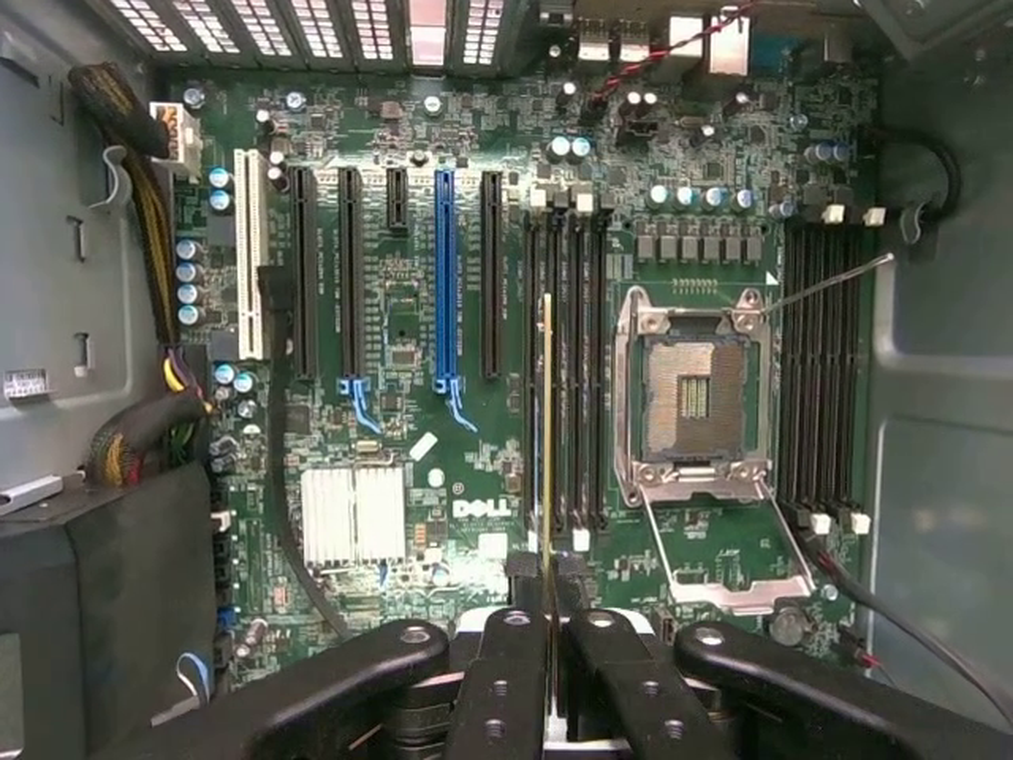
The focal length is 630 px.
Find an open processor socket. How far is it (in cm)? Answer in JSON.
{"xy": [697, 398], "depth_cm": 29.3}
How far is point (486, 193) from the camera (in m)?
0.271
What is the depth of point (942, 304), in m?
0.266
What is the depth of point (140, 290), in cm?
24.8
